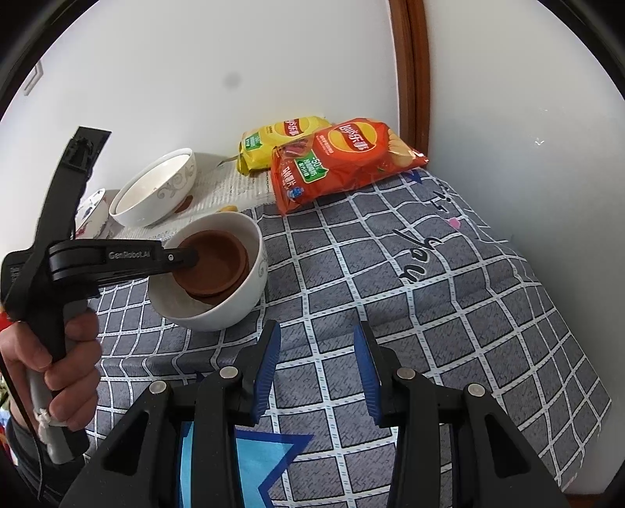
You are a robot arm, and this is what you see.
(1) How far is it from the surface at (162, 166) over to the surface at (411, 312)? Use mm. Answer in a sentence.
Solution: The actual distance between the surface at (162, 166) and the surface at (411, 312) is close to 522mm.
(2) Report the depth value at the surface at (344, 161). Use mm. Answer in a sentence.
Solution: From the viewpoint of this photo, the surface at (344, 161) is 266mm away.
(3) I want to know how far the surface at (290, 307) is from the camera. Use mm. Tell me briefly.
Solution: The surface at (290, 307) lies at roughly 210mm from the camera.
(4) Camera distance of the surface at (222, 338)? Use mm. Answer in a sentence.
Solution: The distance between the lens and the surface at (222, 338) is 204mm.
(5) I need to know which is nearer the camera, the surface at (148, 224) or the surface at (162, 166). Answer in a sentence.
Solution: Out of the surface at (148, 224) and the surface at (162, 166), closest to the camera is the surface at (148, 224).
